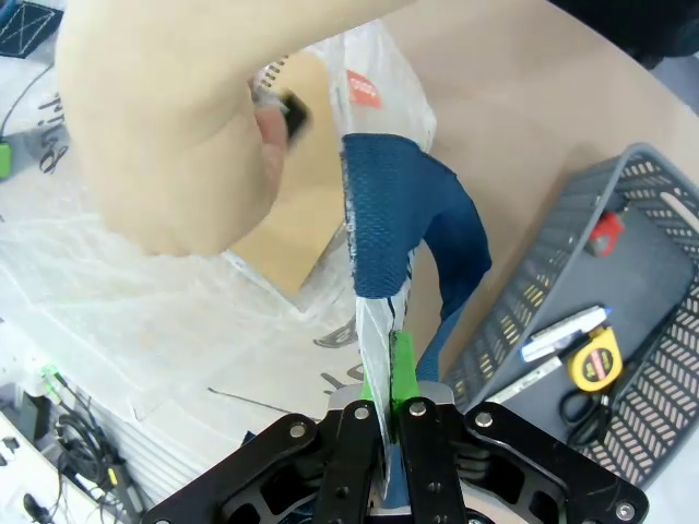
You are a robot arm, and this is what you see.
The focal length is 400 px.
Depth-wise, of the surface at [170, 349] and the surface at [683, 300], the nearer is the surface at [683, 300].
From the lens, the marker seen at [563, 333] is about three hundred fifty-six millimetres away.
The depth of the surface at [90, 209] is four hundred thirty-two millimetres.
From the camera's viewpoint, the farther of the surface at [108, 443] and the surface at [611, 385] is the surface at [108, 443].
